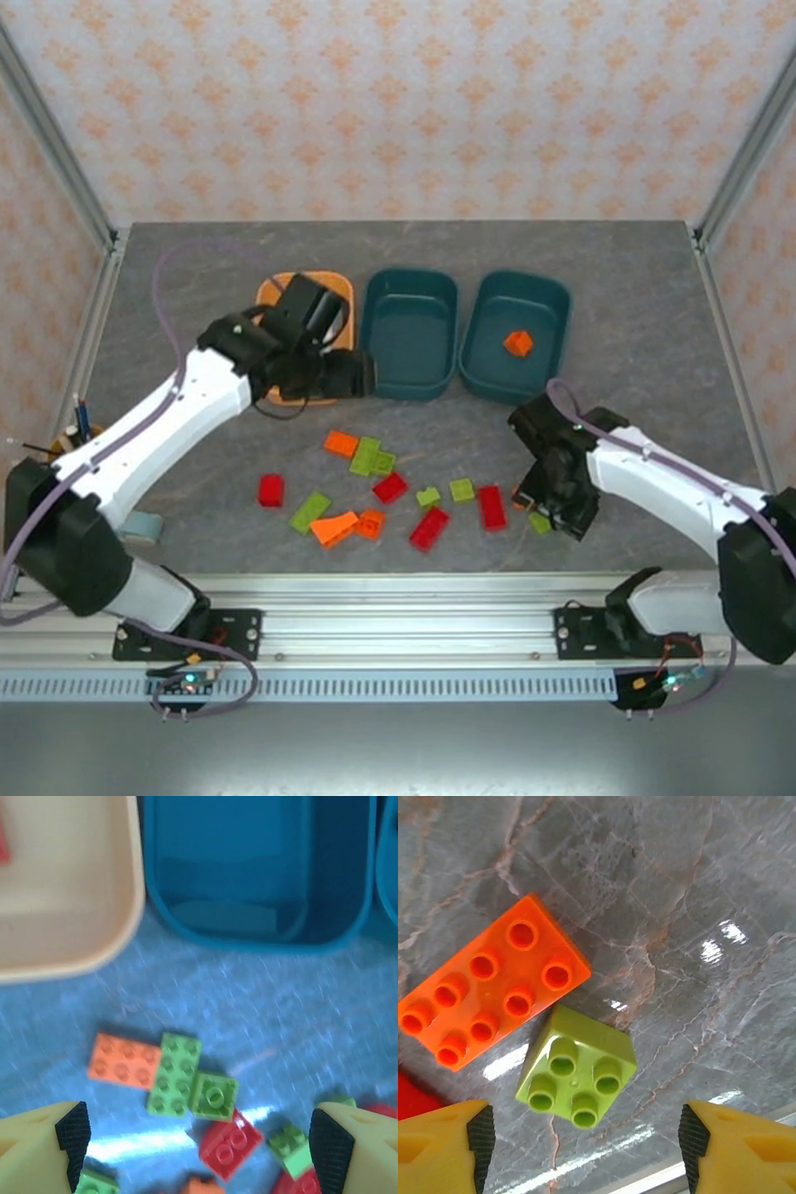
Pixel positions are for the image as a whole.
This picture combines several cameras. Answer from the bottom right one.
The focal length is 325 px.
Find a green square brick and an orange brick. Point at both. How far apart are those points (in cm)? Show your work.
Green square brick: at (576, 1066), depth ≈ 10.0 cm
Orange brick: at (491, 993), depth ≈ 10.4 cm
Difference in the image plane ≈ 3.6 cm
Depth difference = 10.4 - 10.0 = 0.4 cm
Total distance = sqrt(difference in the image plane^2 + depth difference^2) = sqrt(3.6^2 + 0.4^2) = 3.6 cm
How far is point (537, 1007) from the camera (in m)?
0.106
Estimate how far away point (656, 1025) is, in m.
0.121
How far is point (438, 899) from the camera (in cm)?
10.2
